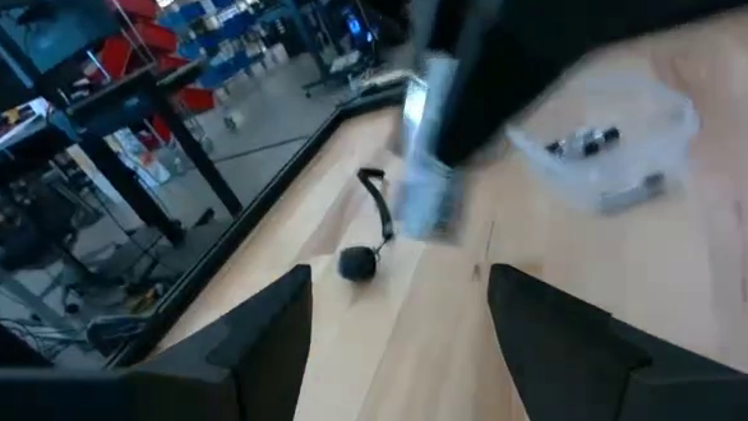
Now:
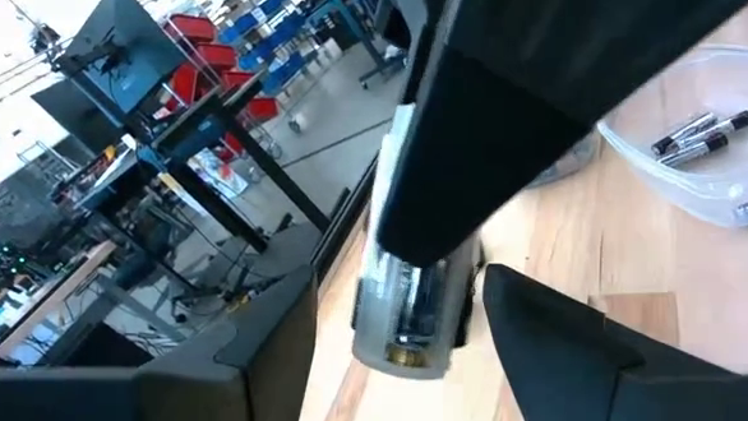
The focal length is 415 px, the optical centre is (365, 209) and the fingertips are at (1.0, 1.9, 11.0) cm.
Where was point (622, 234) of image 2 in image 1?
[509, 217]
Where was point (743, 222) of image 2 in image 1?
[602, 206]
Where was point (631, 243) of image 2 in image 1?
[511, 225]
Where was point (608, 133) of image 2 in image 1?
[516, 134]
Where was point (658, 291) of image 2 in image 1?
[531, 263]
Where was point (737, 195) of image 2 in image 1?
[601, 184]
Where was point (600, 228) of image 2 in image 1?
[492, 213]
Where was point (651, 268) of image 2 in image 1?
[528, 245]
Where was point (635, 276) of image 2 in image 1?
[513, 251]
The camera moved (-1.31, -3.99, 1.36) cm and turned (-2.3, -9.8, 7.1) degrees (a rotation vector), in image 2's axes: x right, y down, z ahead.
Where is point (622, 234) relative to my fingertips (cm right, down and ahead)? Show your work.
Match in image 1: (509, 217)
Lens distortion: small
Corrected for the turn = (509, 217) rotated by (2.3, 9.8, -7.1) degrees = (593, 176)
Parallax in y = 176 − 234 = -58 px
Pixels from centre = 176 − 209 = -33 px
Depth = (focal length × move down − pixels from centre × move ahead) / parallax = (415 × (-3.99) − (-33) × 1.36) / (-58) = (-1655.85 − (-44.88)) / (-58) = -1610.97 / (-58) = 27.8 cm
Right of the camera ≈ 17.4 cm
Down from the camera ≈ 1.7 cm
Offset = (right, down, depth) − fingertips = (17.4, 1.7, 27.8) − (1.0, 1.9, 11.0) = (16.4, -0.2, 16.8) cm
Between the fingers? no
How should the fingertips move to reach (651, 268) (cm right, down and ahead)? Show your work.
Match in image 1: (528, 245)
Lens distortion: small
Corrected for the turn = (528, 245) rotated by (2.3, 9.8, -7.1) degrees = (619, 204)
Parallax in y = 204 − 268 = -64 px
Pixels from centre = 204 − 209 = -5 px
Depth = (focal length × move down − pixels from centre × move ahead) / parallax = (415 × (-3.99) − (-5) × 1.36) / (-64) = (-1655.85 − (-6.8)) / (-64) = -1649.05 / (-64) = 25.8 cm
Right of the camera ≈ 18.0 cm
Down from the camera ≈ 3.7 cm
Offset = (right, down, depth) − fingertips = (18.0, 3.7, 25.8) − (1.0, 1.9, 11.0) = (17.0, 1.8, 14.8) cm
Between the fingers? no
